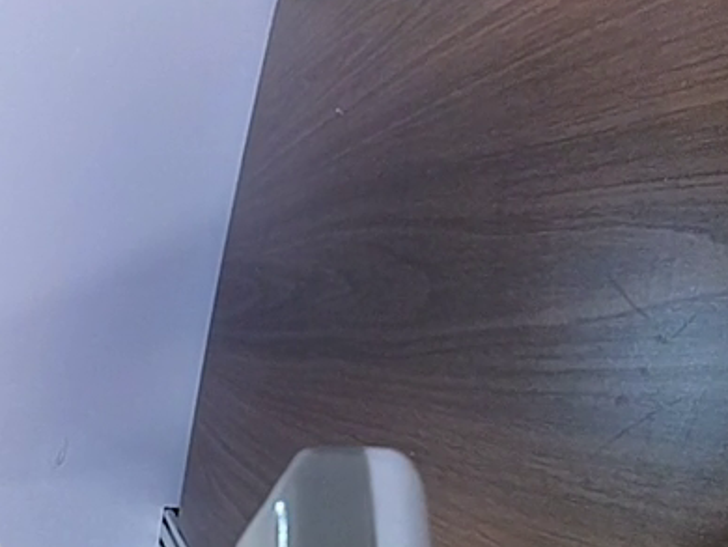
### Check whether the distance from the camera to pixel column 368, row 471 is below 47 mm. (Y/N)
N.

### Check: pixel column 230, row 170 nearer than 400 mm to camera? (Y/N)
N.

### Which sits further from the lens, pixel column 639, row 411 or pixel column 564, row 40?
Pixel column 564, row 40.

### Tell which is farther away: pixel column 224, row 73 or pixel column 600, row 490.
Pixel column 224, row 73.

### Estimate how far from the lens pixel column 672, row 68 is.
193 mm.

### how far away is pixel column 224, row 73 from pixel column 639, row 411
704 mm.

